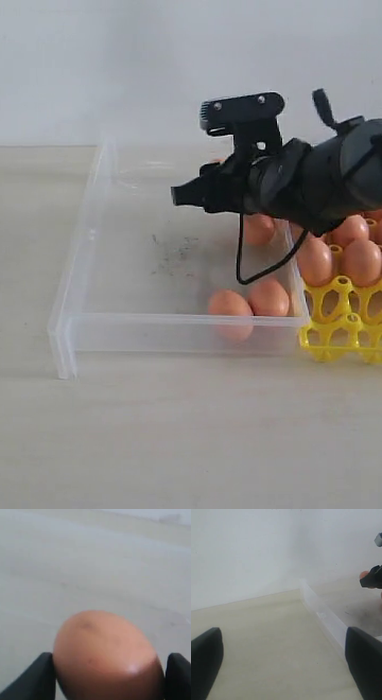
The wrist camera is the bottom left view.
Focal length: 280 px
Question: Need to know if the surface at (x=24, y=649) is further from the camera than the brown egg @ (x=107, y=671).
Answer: yes

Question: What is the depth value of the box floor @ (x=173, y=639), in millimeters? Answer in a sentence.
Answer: Along the camera's viewing axis, the box floor @ (x=173, y=639) is 198 mm out.

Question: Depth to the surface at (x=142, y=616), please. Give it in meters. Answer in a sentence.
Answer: The estimated depth of the surface at (x=142, y=616) from the camera is 0.211 m.

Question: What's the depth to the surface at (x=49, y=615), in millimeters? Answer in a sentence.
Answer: The range from the camera to the surface at (x=49, y=615) is 216 mm.

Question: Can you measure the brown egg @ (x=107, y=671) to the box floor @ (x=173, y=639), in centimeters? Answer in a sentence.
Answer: Between the brown egg @ (x=107, y=671) and the box floor @ (x=173, y=639), the distance is 11.4 cm.

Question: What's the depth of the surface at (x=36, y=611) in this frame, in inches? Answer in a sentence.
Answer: The camera is separated from the surface at (x=36, y=611) by 8.6 in.

